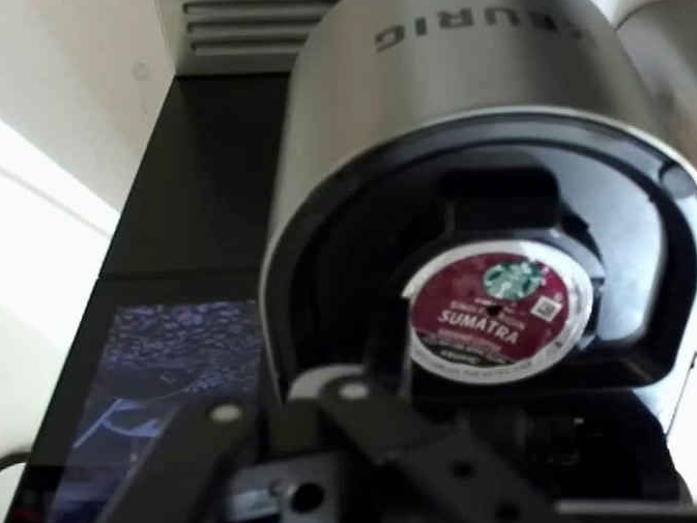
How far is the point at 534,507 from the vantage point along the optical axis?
0.282 feet

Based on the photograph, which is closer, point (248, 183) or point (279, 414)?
point (279, 414)

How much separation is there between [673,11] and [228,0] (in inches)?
9.69

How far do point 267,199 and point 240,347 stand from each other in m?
0.086

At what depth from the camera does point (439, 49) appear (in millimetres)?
178

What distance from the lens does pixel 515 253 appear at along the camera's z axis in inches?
6.98

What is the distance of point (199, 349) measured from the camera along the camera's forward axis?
274 mm

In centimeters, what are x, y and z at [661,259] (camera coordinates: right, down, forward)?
(8.1, -0.1, 19.0)

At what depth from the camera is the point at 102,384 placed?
0.872 ft

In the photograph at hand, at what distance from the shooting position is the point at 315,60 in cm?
21.9

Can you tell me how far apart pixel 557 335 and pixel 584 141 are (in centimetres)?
5.7

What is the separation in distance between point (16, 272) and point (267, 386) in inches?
14.85

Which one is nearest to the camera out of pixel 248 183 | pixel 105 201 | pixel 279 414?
pixel 279 414

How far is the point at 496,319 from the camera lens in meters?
0.193

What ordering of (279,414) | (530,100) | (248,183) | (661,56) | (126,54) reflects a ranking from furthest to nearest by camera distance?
(126,54) → (661,56) → (248,183) → (530,100) → (279,414)

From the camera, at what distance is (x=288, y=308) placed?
0.193 m

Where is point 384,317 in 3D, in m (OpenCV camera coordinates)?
(0.007, 0.011, 0.149)

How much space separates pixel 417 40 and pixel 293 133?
1.65 inches

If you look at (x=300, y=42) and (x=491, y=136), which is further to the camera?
(x=300, y=42)

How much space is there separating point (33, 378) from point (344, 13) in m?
0.522

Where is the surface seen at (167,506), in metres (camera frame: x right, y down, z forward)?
(-0.022, 0.030, 0.095)

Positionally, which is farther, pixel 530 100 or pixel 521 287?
pixel 521 287

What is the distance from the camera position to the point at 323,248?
7.27 inches
